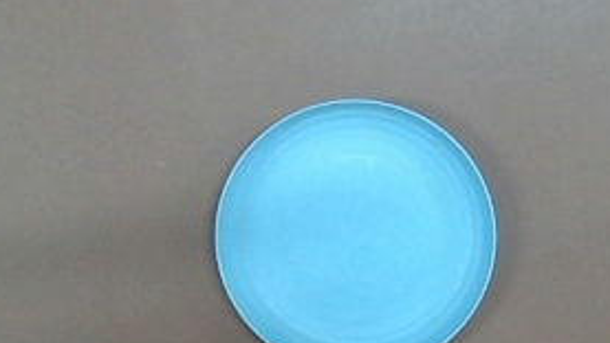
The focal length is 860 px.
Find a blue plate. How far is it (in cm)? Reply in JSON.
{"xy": [357, 225], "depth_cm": 62.1}
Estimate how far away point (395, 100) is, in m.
0.608
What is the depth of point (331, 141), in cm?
60.8
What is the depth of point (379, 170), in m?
0.614
